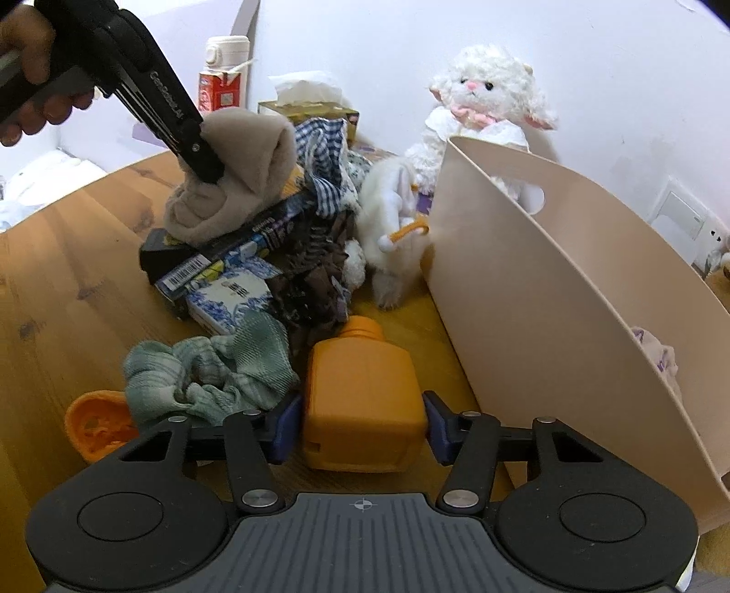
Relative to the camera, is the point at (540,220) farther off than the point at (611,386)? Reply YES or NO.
YES
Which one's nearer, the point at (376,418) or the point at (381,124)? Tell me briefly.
Closer: the point at (376,418)
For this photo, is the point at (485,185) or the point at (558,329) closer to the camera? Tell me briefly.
The point at (558,329), I think.
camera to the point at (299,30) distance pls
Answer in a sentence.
Its depth is about 45.5 cm.
